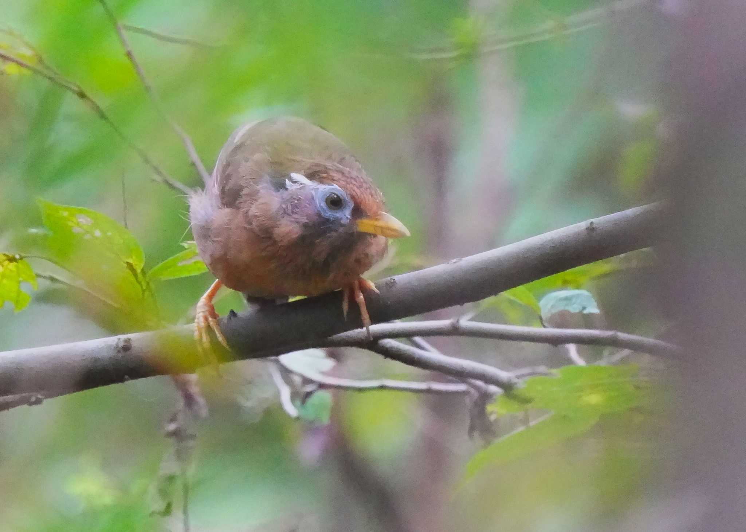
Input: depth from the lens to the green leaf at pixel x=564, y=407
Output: Roughly 373 mm from the viewpoint.
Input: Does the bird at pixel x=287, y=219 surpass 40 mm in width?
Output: yep
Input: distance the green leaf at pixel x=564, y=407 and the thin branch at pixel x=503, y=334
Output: Looks like 42 mm.
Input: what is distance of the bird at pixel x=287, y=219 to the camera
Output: Depth: 406 mm.
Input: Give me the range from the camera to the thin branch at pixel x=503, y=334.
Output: Somewhere near 402 mm.
